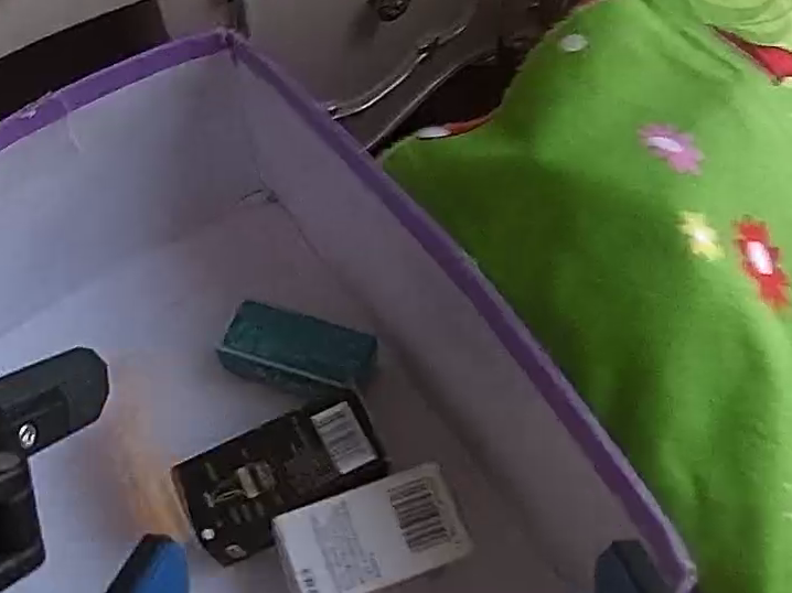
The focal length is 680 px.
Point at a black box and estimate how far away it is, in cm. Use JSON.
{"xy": [279, 484], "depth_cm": 25.8}
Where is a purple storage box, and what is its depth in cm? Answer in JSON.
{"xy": [461, 275], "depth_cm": 21.4}
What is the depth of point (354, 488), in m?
0.261
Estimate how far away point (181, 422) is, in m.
0.309
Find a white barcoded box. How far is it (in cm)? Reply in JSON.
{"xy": [373, 539], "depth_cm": 24.6}
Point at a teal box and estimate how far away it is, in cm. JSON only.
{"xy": [301, 346], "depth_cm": 29.8}
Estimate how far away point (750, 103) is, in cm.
22.5
